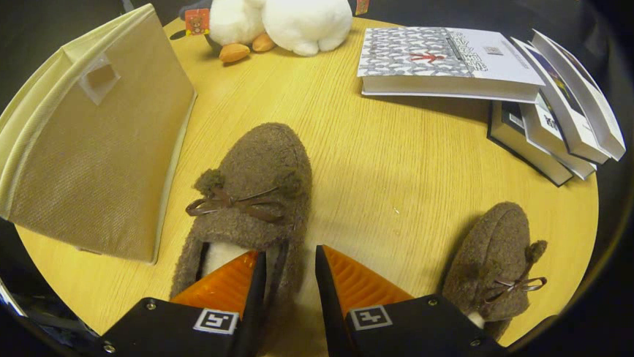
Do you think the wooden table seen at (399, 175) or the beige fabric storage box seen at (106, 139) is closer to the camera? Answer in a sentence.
Between the wooden table seen at (399, 175) and the beige fabric storage box seen at (106, 139), the one that comes first in depth is the beige fabric storage box.
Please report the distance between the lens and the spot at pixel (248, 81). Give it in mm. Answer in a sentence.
In this image, the depth of the spot at pixel (248, 81) is roughly 300mm.
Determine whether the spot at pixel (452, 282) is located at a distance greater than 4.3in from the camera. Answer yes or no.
yes
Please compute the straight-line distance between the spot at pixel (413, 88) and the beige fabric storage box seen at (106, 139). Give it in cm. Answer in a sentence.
The spot at pixel (413, 88) and the beige fabric storage box seen at (106, 139) are 31.2cm apart.
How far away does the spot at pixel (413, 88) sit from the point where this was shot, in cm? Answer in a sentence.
The spot at pixel (413, 88) lies at roughly 25.1cm from the camera.
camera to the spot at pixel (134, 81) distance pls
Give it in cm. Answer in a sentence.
The z-distance from the camera to the spot at pixel (134, 81) is 14.4cm.
